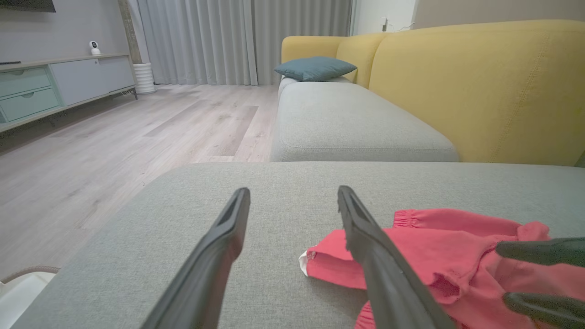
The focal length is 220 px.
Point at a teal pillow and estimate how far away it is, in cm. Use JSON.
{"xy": [315, 67], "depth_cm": 159.5}
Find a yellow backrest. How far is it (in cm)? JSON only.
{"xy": [479, 92], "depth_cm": 62.4}
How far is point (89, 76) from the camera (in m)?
1.904
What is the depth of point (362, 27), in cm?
255.0
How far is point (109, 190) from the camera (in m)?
0.999
